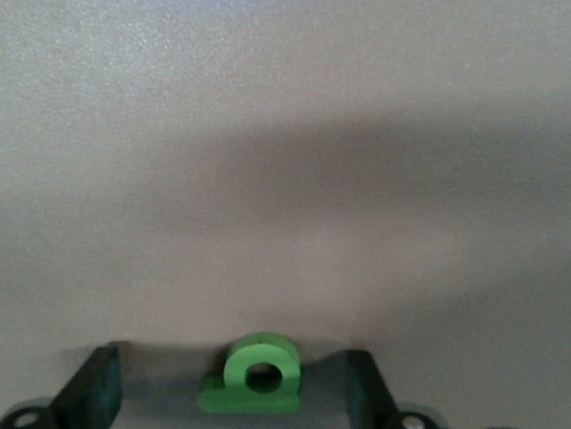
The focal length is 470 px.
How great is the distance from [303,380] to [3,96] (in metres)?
0.13

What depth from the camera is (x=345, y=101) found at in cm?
13.1

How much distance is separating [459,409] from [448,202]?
0.07 metres

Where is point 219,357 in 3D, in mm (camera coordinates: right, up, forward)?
(-21, -46, 151)

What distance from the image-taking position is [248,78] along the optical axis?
0.13m

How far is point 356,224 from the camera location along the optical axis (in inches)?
5.49

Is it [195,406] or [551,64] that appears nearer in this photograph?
[551,64]

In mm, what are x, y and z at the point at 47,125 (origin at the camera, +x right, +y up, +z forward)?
(-71, 26, 134)

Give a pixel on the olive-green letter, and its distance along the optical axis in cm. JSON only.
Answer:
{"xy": [261, 377], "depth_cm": 15.1}

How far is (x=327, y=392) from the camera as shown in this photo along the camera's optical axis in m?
0.15

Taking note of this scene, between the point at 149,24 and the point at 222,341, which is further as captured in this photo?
the point at 222,341

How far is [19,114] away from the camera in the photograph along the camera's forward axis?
0.437ft

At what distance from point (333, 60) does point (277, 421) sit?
11.6cm

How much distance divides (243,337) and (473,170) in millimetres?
86

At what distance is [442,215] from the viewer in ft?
0.45

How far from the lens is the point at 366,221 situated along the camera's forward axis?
139mm

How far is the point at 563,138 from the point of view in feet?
0.43
